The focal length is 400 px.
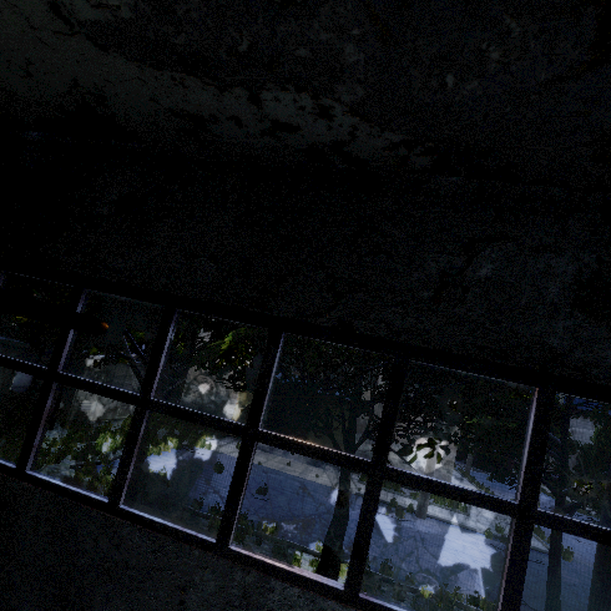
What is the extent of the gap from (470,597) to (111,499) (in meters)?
10.6

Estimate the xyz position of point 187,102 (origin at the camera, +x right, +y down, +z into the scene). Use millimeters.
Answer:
(-1195, -2017, 4120)

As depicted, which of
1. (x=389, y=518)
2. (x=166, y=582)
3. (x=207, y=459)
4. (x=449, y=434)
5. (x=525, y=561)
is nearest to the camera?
(x=525, y=561)

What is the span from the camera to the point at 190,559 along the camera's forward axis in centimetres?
380

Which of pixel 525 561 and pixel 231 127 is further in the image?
pixel 231 127

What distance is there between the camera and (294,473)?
20.5 meters

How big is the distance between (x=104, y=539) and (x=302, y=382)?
4.22 metres

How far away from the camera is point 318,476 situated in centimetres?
2077

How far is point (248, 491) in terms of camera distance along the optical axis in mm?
15170

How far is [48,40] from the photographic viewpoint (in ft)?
12.2

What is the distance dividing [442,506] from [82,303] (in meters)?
22.0

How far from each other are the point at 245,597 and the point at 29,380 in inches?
872

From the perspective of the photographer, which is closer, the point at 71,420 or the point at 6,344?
the point at 6,344

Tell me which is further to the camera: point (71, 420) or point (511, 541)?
point (71, 420)

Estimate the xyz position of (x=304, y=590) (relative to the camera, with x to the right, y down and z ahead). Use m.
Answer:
(-0.01, 2.68, 3.57)

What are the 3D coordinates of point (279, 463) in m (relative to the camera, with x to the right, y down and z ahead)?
(-1.49, 9.00, 21.99)

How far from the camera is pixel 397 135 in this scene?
3.87 m

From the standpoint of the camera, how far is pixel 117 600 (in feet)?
12.5

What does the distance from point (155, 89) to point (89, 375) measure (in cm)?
1911

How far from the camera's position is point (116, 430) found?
59.2ft

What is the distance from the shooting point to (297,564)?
32.2 feet

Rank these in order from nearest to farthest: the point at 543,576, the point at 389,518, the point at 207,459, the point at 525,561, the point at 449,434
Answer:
the point at 525,561, the point at 449,434, the point at 543,576, the point at 389,518, the point at 207,459

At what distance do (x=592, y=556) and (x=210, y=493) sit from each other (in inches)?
738
